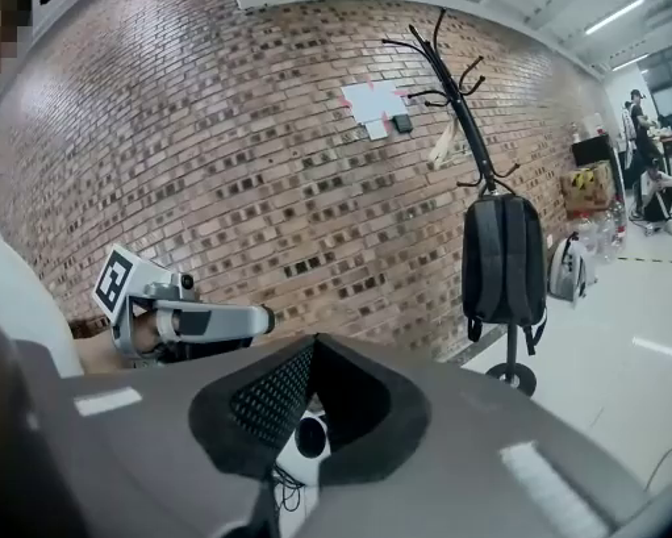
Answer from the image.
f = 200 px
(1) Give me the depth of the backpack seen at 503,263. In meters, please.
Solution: The backpack seen at 503,263 sits about 0.544 meters away.
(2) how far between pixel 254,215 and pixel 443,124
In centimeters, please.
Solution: Approximately 108.8 centimeters.
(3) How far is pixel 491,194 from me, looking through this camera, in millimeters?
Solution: Around 605 millimeters.
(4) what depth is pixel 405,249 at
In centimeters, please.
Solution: It's roughly 92.4 centimeters from the lens.
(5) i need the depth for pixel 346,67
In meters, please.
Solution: 0.703 meters from the camera.
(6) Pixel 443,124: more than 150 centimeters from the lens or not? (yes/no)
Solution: No.
